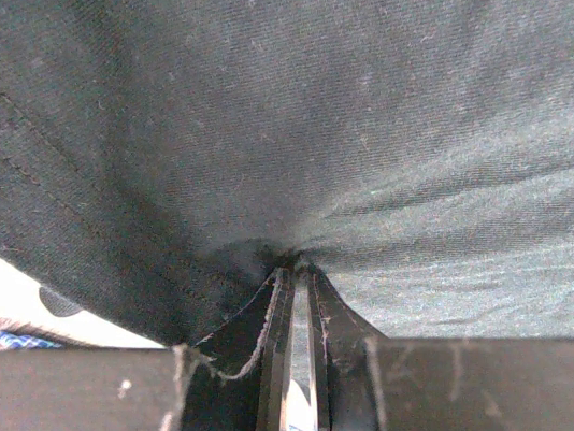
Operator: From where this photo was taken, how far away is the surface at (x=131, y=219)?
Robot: About 0.131 m.
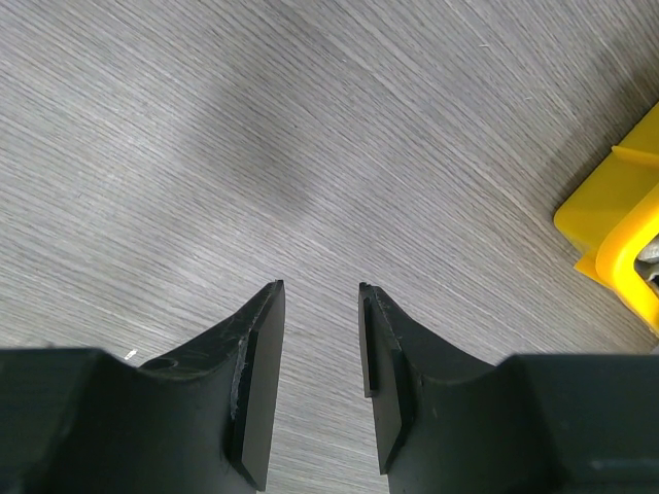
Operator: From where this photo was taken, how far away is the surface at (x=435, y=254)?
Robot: About 0.237 m.
